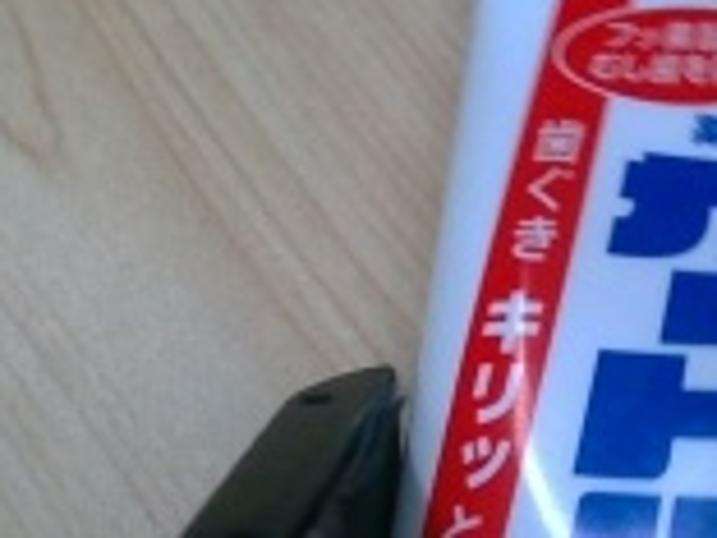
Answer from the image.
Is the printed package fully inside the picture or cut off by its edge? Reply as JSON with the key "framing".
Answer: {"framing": "cut off"}
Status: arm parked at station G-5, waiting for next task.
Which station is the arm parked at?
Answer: The arm is parked at station G-5.
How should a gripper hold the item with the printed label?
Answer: Gently, without squeezing it hard.
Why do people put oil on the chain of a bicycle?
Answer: Oil reduces friction and helps keep the chain from rusting.
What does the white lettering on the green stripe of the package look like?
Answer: The stripe is red, with Japanese writing.
Ranking the point at (x=264, y=310) and the toothpaste tube @ (x=700, y=480) by distance from the camera, which comes out farther?
Answer: point at (x=264, y=310)
Need to know the nearer one: the point at (x=613, y=190) or the point at (x=181, y=241).
Answer: point at (x=613, y=190)
Find the distance between the point at (x=572, y=517) and the camera. Measure in centimetres. Leave out the unit.
Answer: 8
Camera distance of the point at (x=576, y=167) in centimetres? Leave out the unit.
Answer: 9
